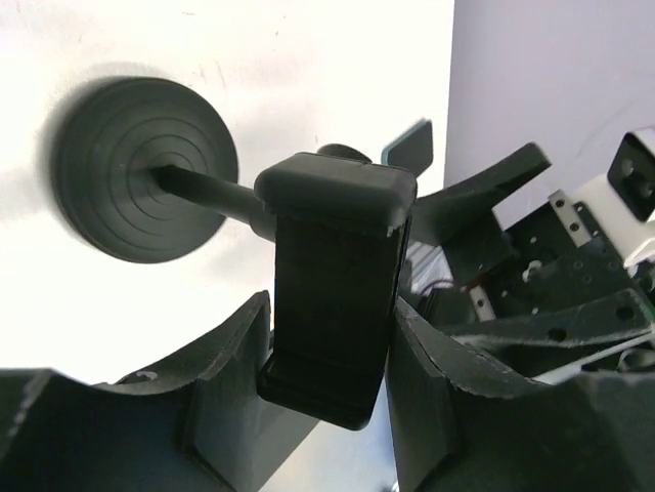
Operator: What distance separates the phone stand located at (144, 169) from the camera? Answer in mm.
Robot: 240 mm or so.
Operator: Which is more close to camera, the spot at pixel (368, 62) or the spot at pixel (296, 302)?
Robot: The spot at pixel (296, 302) is closest.
Operator: Depth-wise, how much farther is the spot at pixel (473, 238) than the spot at pixel (17, 205)? Answer in mm.
Robot: Close to 99 mm.
Operator: What depth would a depth sensor at the camera report for the spot at pixel (411, 277)? Answer in mm.
Robot: Depth: 667 mm.
Operator: I need the actual distance from the phone stand located at (144, 169) to the spot at pixel (368, 62), not the on-screen one. Answer in mm.
Robot: 300 mm or so.
